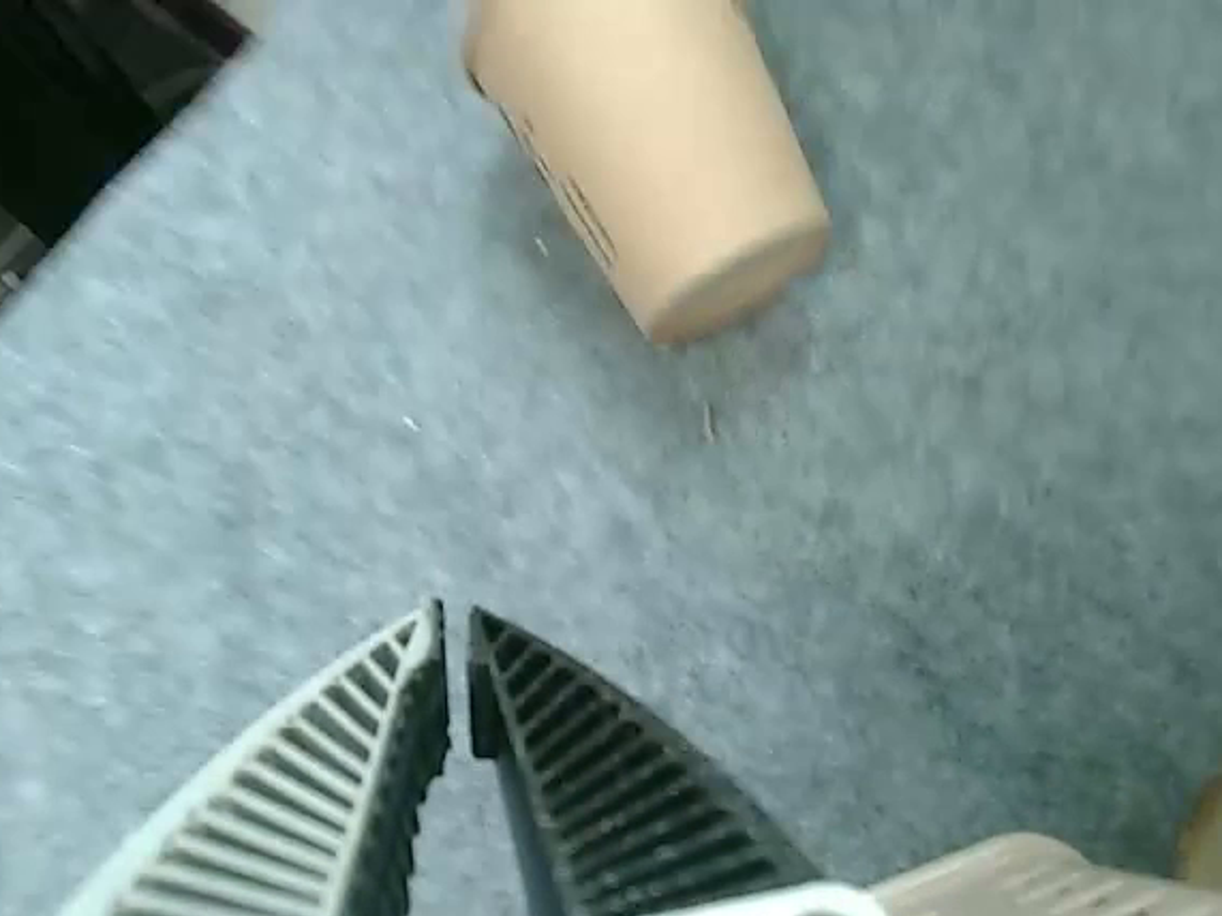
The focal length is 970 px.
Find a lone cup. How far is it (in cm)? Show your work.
Position in the image: (647, 148)
Opposite edges: (547, 186), (770, 75)
Apparent span = sqrt((770 - 547)**2 + (186 - 75)**2) = 249 px
Actual span ~ 5.7 cm
Depth = focal length * actual span / apparent span = 970 * 5.7 / 249 = 22.2 cm
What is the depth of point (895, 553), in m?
0.251
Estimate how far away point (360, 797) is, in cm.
9.8
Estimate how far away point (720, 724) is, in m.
0.247
